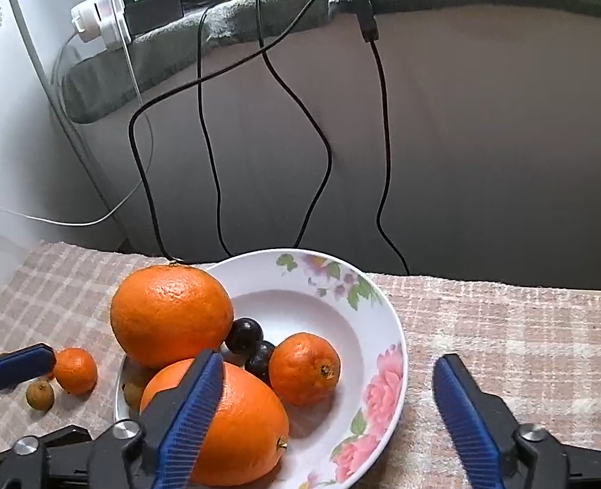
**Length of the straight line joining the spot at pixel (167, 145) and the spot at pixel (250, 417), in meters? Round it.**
0.38 m

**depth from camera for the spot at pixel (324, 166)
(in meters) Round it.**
0.37 m

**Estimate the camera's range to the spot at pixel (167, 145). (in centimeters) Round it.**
43 cm

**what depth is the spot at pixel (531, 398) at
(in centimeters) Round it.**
16 cm

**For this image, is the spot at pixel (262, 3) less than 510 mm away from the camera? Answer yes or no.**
yes

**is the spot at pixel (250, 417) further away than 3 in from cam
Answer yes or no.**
yes

